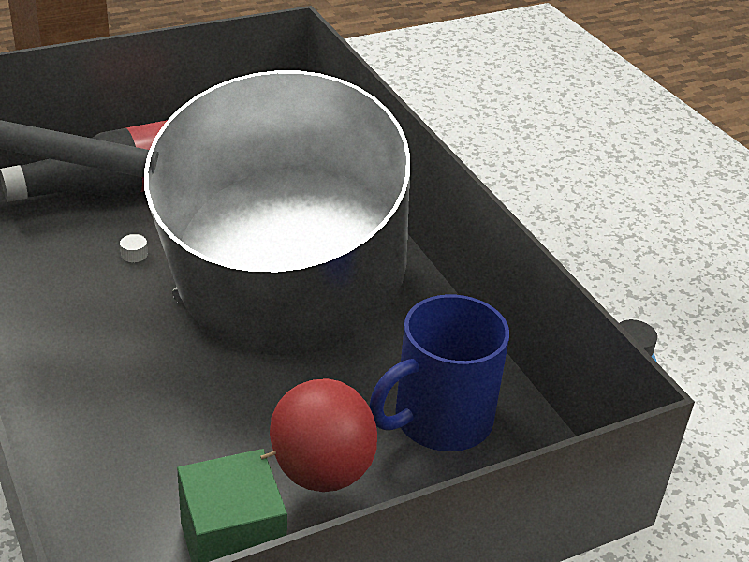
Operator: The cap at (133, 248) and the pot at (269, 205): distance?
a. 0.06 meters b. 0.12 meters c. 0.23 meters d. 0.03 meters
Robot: b. 0.12 meters
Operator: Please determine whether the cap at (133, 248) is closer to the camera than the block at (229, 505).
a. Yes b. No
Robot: b. No
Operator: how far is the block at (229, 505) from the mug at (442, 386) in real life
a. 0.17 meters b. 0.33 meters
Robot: a. 0.17 meters
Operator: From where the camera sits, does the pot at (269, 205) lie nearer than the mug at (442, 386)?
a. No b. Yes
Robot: a. No
